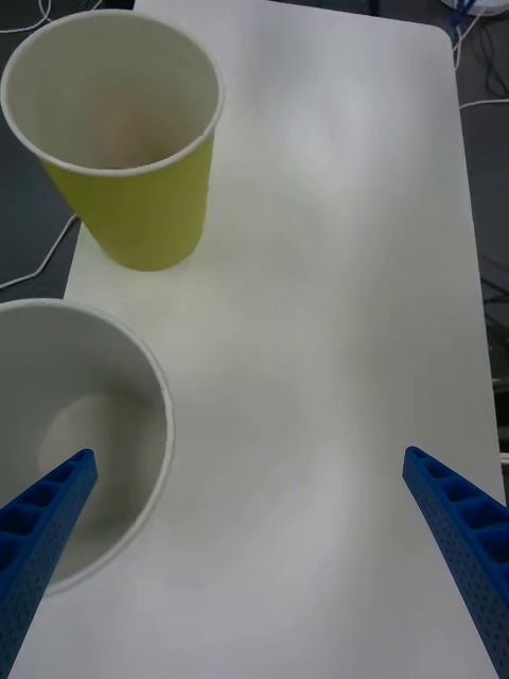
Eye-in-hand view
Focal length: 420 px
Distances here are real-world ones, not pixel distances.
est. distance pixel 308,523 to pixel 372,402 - 7 inches
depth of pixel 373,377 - 23 inches
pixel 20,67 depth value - 16 inches
